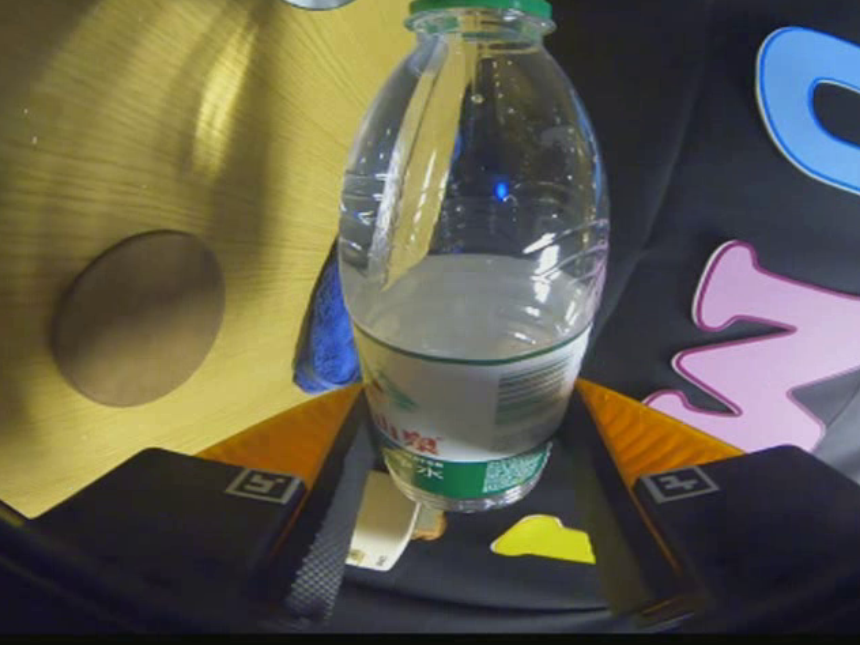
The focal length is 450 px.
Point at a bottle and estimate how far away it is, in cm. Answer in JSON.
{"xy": [474, 208], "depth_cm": 8.6}
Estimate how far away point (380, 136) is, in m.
0.09
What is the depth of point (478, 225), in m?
0.09
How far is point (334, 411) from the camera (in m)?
0.12
